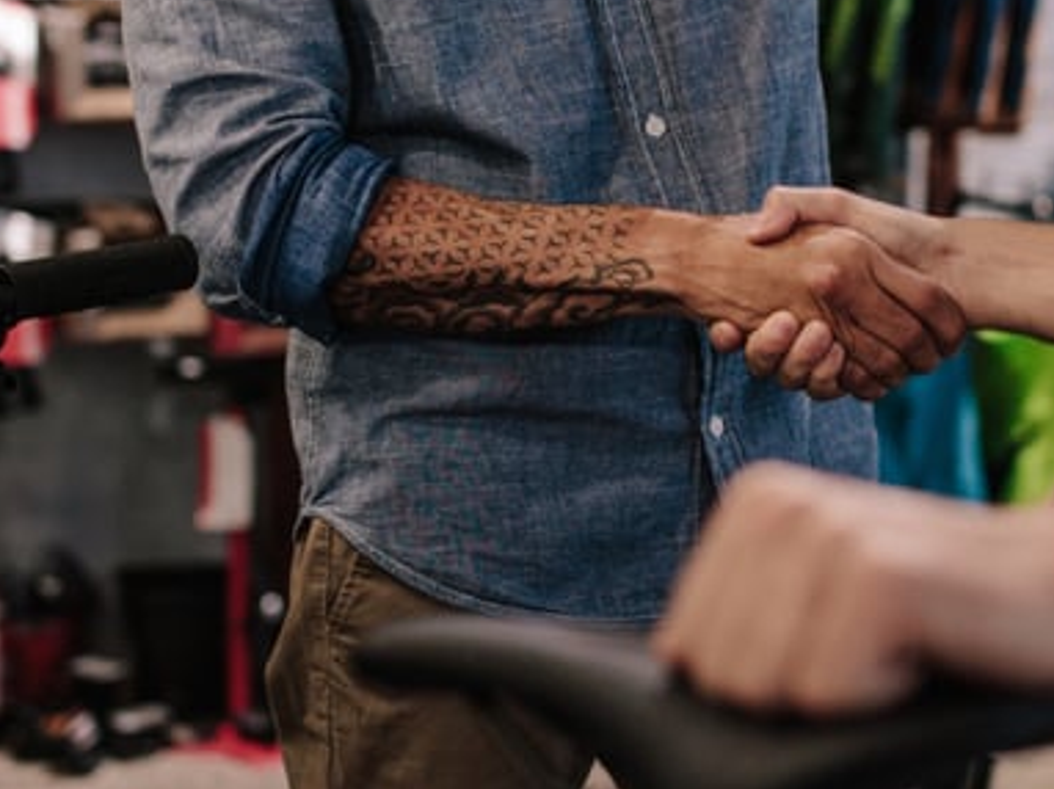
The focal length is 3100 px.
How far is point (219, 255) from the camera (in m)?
1.79
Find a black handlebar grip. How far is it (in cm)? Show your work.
Location: (100, 274)
Edges: (6, 288), (194, 260)
Apparent span = √((194 − 6)² + (288 − 260)²) = 190 px
Real span ≈ 10.7 cm
Distance = focal length × real span / apparent span = 3100 × 10.7 / 190 = 174.6 cm
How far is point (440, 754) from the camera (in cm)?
177.5
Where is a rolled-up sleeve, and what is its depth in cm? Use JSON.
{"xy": [233, 6], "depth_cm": 179.0}
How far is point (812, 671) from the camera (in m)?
1.04
